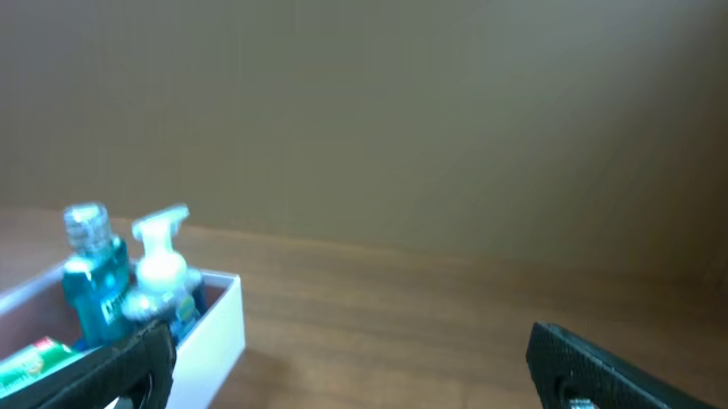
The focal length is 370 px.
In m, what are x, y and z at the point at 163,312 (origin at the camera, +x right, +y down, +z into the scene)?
(-0.176, 0.098, 0.328)

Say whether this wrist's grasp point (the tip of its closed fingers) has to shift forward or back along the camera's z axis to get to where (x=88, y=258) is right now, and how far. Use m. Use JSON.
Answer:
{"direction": "forward", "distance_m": 0.225}

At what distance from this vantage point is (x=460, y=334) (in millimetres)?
464

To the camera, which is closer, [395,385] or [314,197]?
[395,385]

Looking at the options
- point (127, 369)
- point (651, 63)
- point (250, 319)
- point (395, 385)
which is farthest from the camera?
point (651, 63)

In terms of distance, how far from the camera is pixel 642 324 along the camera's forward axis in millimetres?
505

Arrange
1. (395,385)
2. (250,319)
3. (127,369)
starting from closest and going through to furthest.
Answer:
(127,369), (395,385), (250,319)

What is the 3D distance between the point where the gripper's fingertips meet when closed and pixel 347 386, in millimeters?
322

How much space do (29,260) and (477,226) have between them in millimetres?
719

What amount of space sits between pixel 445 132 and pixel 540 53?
171mm

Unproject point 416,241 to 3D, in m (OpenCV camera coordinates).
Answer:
(0.101, 0.068, 0.661)

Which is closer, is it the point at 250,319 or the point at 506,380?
the point at 506,380

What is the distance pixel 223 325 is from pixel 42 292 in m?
0.185

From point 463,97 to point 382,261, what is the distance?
294 millimetres

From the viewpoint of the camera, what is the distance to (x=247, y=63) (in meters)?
0.585

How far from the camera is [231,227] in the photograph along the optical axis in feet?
2.301

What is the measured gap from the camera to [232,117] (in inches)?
24.49

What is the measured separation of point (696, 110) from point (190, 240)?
2.695 feet

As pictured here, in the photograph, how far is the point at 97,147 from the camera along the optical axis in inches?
26.66

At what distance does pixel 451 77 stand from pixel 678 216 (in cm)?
42.9

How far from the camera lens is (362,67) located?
1.853 feet

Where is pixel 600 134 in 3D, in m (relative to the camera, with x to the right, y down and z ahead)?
(0.364, -0.105, 0.556)

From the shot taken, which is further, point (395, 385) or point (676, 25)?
point (676, 25)

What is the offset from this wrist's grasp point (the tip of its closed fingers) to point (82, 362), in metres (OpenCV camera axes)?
(-0.051, -0.005, -0.027)

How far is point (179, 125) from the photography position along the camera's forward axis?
25.20 inches

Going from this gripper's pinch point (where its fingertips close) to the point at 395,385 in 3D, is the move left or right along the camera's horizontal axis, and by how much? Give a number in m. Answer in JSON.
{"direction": "right", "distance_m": 0.037}

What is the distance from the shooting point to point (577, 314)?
0.518m
